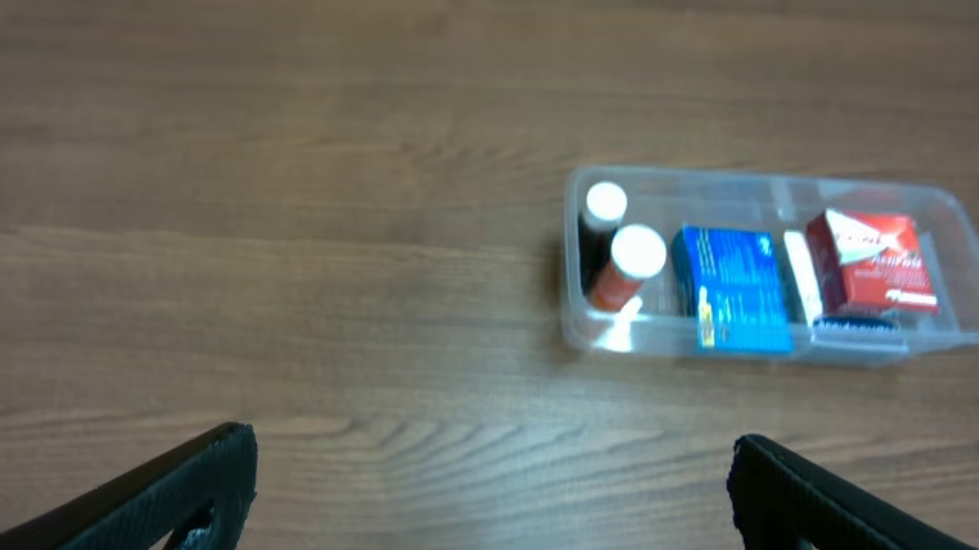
### Width across the white cap located at [606, 200], please.
A: 6.1 cm B: 3.0 cm
B

### gripper aperture needed for the blue box?
A: 23.3 cm B: 8.4 cm C: 14.0 cm D: 38.8 cm
B

### Nearer to camera: the white cap located at [606, 200], or the blue box?
A: the blue box B: the white cap
B

### Checking: how far is the white cap located at [606, 200] from the blue box located at [725, 265]?
A: 4.1 cm B: 14.8 cm C: 7.8 cm
B

